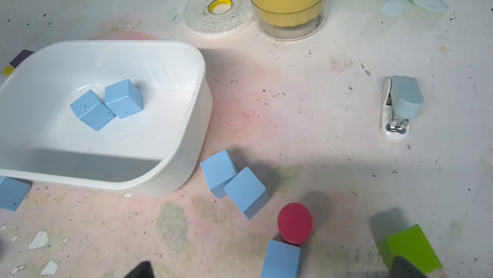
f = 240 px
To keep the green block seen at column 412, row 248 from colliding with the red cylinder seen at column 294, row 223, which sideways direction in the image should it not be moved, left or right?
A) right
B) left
B) left
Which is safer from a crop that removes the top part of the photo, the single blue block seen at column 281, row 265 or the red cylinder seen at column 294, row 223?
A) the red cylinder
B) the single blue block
B) the single blue block
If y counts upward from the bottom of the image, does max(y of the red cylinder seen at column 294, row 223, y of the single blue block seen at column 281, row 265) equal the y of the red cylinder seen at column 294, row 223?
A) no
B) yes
B) yes
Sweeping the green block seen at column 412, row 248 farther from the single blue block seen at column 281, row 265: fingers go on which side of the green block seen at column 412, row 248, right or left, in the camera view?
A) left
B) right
A) left
